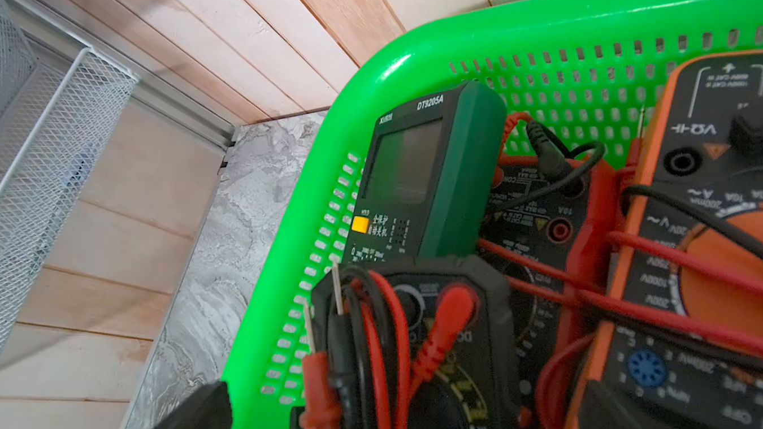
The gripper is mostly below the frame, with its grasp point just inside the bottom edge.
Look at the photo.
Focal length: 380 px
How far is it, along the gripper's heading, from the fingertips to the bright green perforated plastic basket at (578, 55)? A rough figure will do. ~0.11 meters.
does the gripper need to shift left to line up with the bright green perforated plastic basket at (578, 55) Nope.
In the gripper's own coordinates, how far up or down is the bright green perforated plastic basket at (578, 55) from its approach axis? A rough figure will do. Up 0.06 meters.
